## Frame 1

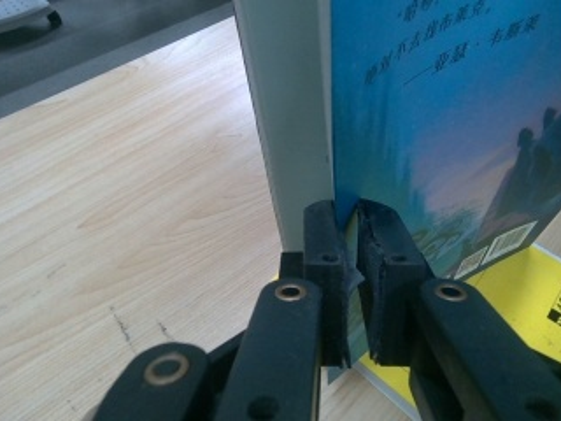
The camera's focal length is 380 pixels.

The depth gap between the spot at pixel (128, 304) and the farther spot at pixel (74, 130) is 4.4 inches.
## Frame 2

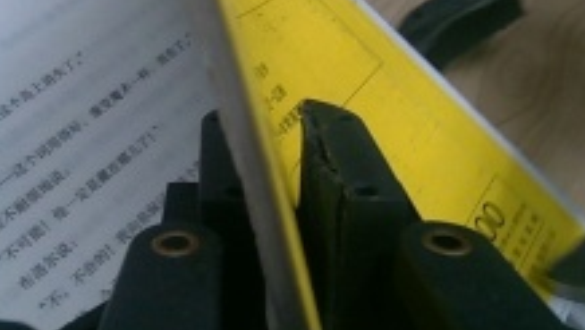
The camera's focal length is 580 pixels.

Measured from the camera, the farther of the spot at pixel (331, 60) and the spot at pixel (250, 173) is the spot at pixel (331, 60).
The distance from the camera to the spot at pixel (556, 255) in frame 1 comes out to 10.4 inches.
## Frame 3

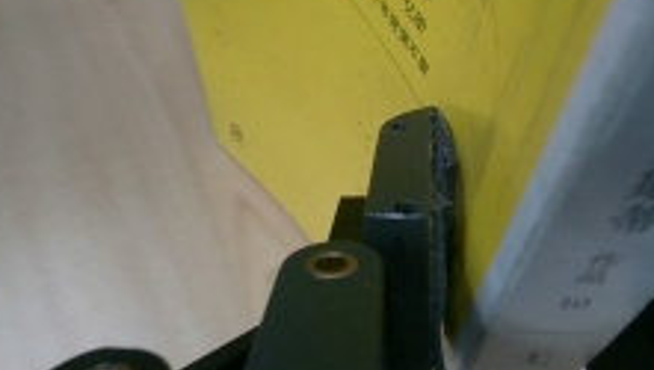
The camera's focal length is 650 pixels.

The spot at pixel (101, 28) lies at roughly 11.2 inches from the camera.
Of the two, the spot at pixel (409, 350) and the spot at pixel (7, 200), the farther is the spot at pixel (7, 200).
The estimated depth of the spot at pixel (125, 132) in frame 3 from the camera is 10.4 inches.
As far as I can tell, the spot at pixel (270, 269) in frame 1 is 10.8 inches from the camera.
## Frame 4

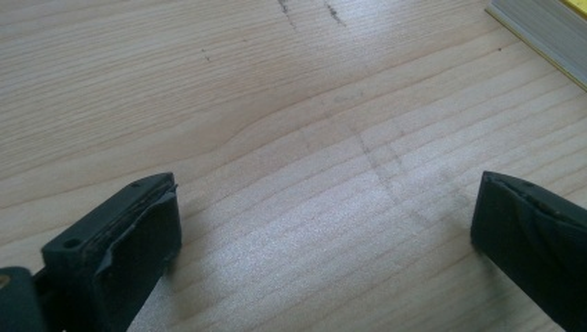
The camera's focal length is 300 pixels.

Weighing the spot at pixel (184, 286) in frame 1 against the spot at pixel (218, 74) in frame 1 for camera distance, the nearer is the spot at pixel (184, 286) in frame 1.
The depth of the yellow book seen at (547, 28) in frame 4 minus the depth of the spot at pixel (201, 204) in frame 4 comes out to 0.9 inches.
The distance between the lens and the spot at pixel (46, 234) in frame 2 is 4.6 inches.
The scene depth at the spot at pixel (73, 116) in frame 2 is 5.4 inches.
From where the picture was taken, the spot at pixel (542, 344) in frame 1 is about 8.6 inches away.
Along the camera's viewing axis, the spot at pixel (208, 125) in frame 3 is 10.0 inches out.
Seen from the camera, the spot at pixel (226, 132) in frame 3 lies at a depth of 9.3 inches.
